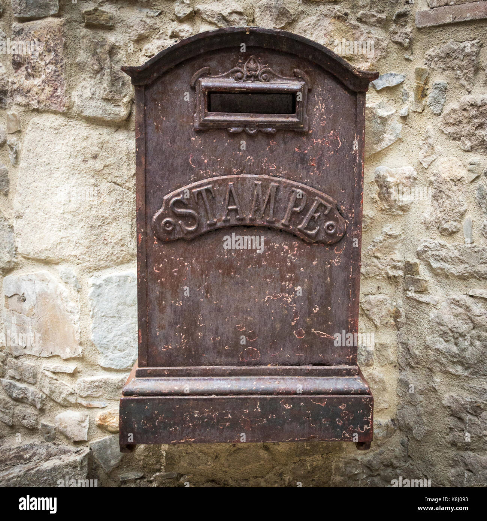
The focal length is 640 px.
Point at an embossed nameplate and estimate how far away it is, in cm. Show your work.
Pixel: (249, 209)
Endpoints: (161, 207), (338, 212)
Size in the image = sqrt((338 - 161)^2 + (212 - 207)^2) = 177 px
Real size: about 26.5 cm
Depth = focal length * real size / size in the image = 640 * 26.5 / 177 = 95.8 cm
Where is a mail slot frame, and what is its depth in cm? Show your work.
Pixel: (249, 117)
Endpoints: (196, 104), (306, 107)
Size in the image = sqrt((306 - 196)^2 + (107 - 104)^2) = 110 px
Real size: about 16.3 cm
Depth = focal length * real size / size in the image = 640 * 16.3 / 110 = 94.8 cm
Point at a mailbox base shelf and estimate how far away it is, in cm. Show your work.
Pixel: (245, 410)
Endpoints: (122, 412), (372, 408)
Size in the image = sqrt((372 - 122)^2 + (412 - 408)^2) = 250 px
Real size: about 38.3 cm
Depth = focal length * real size / size in the image = 640 * 38.3 / 250 = 98.0 cm
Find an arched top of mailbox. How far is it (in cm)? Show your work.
Pixel: (251, 39)
Endpoints: (124, 66), (378, 73)
Size in the image = sqrt((378 - 124)^2 + (73 - 66)^2) = 254 px
Real size: about 37.1 cm
Depth = focal length * real size / size in the image = 640 * 37.1 / 254 = 93.5 cm
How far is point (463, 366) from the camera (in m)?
1.138
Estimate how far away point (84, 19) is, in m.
1.117
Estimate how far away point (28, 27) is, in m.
1.125
